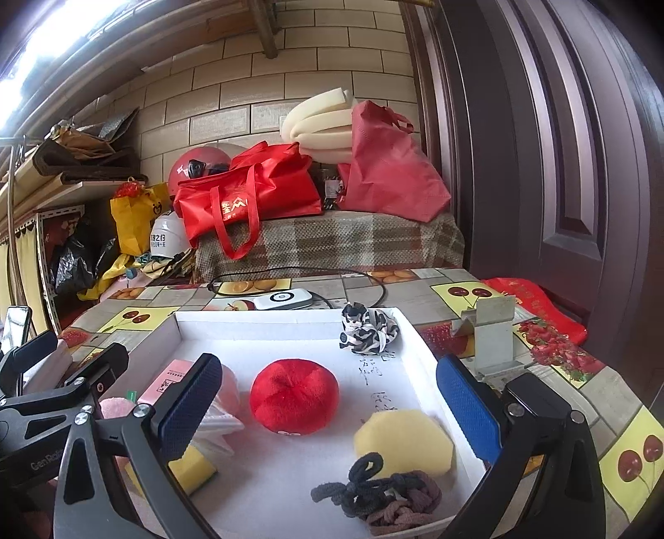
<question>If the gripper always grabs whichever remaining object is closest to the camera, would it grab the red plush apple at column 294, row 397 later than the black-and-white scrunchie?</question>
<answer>no</answer>
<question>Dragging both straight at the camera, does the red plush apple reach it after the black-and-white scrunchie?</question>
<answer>no</answer>
